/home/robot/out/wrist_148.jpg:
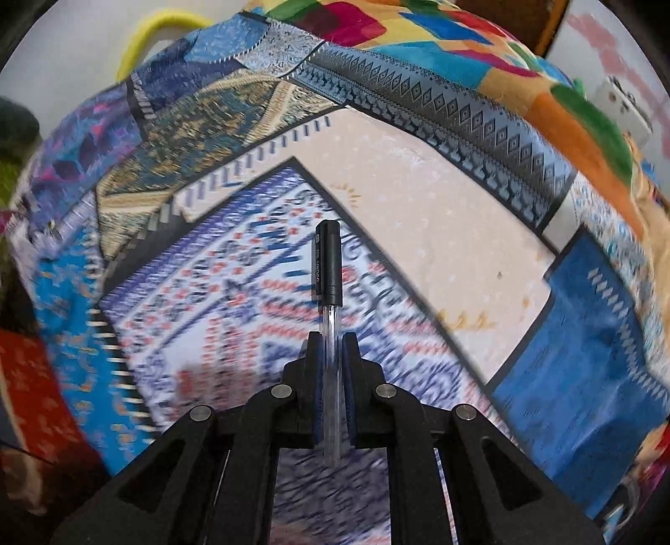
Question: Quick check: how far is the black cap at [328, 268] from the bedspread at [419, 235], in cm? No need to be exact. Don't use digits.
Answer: Six centimetres.

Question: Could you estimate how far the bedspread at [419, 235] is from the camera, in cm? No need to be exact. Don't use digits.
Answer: Fifteen centimetres.

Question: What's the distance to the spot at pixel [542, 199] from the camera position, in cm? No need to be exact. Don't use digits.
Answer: Seventeen centimetres.

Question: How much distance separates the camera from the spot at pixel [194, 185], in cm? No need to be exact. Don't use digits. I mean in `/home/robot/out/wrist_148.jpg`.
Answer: Seventeen centimetres.

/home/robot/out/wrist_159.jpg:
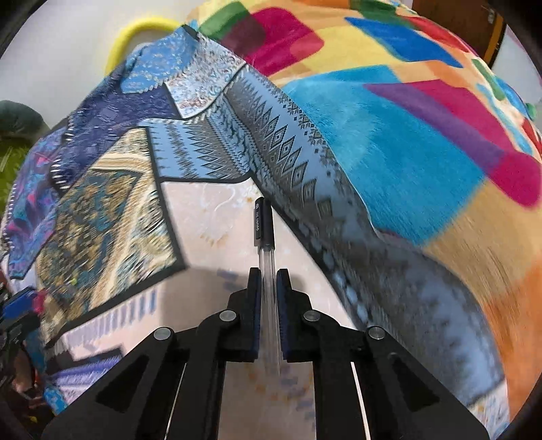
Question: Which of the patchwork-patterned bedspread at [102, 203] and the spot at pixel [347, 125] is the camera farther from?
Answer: The patchwork-patterned bedspread at [102, 203].

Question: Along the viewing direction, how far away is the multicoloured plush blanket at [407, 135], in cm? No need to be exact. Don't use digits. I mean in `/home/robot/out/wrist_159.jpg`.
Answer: Eleven centimetres.

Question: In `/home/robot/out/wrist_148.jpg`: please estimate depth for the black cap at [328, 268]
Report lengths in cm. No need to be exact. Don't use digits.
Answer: Thirteen centimetres.

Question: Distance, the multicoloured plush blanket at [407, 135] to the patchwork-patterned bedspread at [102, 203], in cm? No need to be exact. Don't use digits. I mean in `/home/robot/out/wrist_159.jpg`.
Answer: Twenty-seven centimetres.

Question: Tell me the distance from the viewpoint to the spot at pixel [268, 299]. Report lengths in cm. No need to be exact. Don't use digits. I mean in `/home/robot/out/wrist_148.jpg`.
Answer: Fourteen centimetres.

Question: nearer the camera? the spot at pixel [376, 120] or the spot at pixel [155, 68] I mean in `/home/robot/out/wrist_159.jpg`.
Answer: The spot at pixel [376, 120].

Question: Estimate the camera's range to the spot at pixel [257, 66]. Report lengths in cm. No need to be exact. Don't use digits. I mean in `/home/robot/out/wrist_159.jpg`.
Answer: Twenty-three centimetres.

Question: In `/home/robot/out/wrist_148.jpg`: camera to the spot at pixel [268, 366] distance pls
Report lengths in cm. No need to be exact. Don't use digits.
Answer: Thirteen centimetres.

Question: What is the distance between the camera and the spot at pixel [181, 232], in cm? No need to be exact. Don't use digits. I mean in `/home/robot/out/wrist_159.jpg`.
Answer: Fourteen centimetres.

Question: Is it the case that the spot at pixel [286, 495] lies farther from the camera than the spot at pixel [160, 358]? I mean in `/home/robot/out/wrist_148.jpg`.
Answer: Nope.

